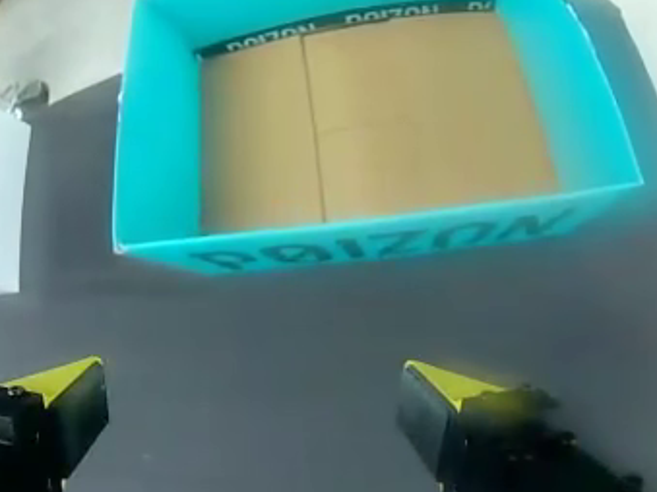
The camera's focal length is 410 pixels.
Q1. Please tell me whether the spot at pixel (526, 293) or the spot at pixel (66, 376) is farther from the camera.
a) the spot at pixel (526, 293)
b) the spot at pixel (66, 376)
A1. a

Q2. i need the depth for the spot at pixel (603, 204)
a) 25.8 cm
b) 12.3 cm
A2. a

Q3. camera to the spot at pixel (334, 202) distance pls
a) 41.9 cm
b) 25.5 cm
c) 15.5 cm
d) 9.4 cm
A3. a

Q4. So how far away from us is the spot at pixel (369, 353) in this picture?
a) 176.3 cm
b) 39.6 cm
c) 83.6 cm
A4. b

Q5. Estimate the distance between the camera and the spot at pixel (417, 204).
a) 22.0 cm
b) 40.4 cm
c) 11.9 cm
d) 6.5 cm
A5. b

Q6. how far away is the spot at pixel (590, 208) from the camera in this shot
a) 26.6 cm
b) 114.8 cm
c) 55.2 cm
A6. a

